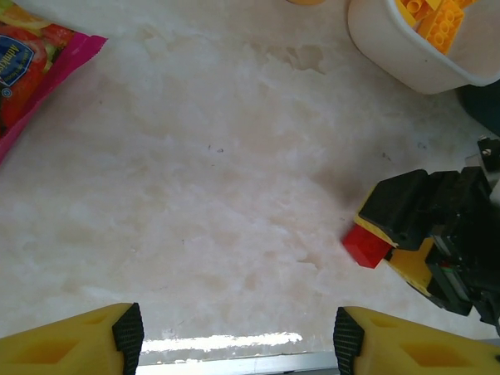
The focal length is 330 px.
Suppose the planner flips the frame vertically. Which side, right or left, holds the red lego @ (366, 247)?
right

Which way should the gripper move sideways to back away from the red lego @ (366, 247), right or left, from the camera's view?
left

